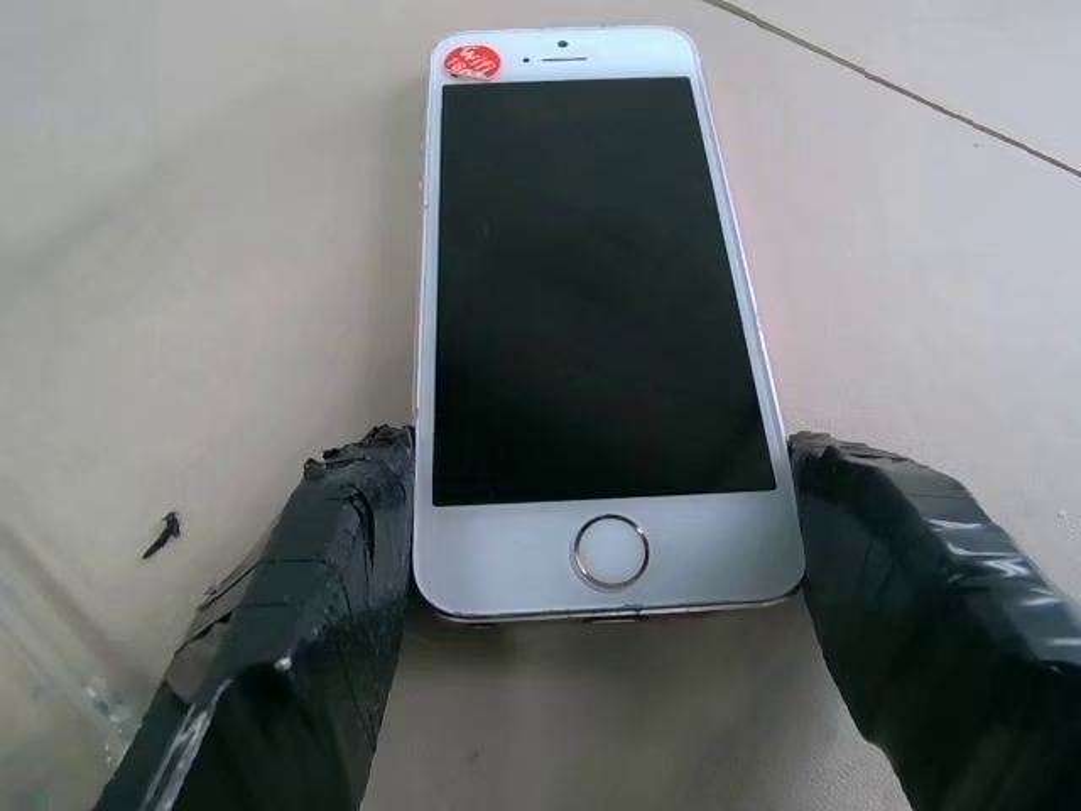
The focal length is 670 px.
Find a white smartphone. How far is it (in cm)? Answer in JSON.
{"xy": [592, 303], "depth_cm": 10.7}
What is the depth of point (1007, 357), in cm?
10.6
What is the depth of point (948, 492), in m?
0.07
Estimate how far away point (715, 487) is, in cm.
9.3
